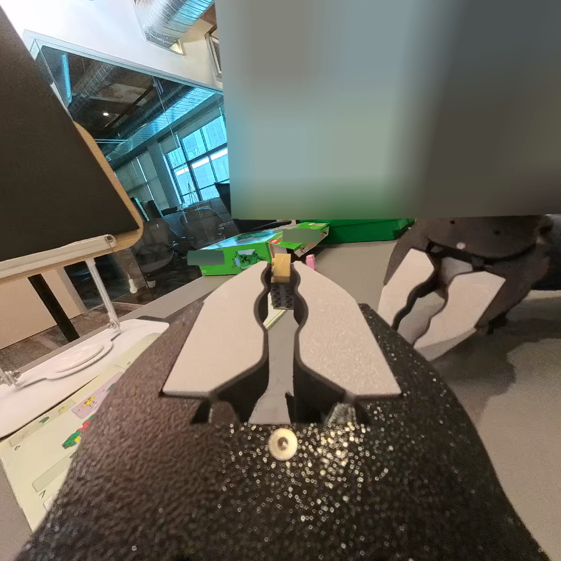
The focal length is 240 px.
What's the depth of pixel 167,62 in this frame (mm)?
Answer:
2672 millimetres.
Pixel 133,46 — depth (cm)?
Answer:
238.5 centimetres.
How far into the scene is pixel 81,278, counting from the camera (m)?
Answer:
3.502 metres.
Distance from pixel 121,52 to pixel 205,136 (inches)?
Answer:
105.1 inches.
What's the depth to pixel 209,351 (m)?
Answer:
0.075 metres.
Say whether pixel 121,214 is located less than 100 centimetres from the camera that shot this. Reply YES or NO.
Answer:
YES.
